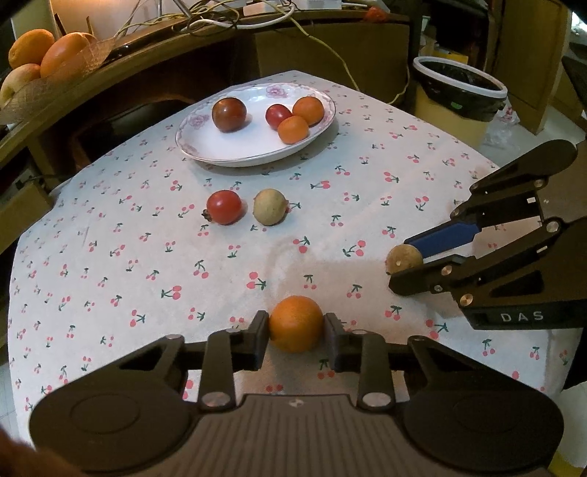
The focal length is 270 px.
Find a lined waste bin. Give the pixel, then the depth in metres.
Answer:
(458, 95), 0.456 metres

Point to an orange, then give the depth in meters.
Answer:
(296, 323), 0.143 meters

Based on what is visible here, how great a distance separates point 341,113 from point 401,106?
0.498 meters

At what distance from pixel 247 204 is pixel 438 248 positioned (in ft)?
0.537

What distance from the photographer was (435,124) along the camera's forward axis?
1.860ft

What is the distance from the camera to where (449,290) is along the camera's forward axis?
0.124 metres

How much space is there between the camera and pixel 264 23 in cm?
32.8

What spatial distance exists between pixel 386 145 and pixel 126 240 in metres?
0.288

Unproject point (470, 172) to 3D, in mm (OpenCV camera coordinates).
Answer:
(187, -87, 240)

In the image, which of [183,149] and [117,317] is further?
[183,149]

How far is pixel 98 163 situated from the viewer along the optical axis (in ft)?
1.067

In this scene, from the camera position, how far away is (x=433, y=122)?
1.865 ft

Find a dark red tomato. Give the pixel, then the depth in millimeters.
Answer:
(229, 114), 282 millimeters

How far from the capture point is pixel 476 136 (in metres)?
0.541

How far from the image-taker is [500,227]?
0.653 feet

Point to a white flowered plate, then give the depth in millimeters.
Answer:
(219, 150), 284 millimeters

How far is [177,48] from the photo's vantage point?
0.972 feet

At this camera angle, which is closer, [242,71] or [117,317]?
[117,317]

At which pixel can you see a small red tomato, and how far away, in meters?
(277,115), 0.274 meters

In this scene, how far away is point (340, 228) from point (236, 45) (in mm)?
442

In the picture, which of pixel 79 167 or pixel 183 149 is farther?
pixel 79 167

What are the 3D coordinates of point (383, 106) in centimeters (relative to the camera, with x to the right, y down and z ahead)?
(12.1, -20.4, 32.6)
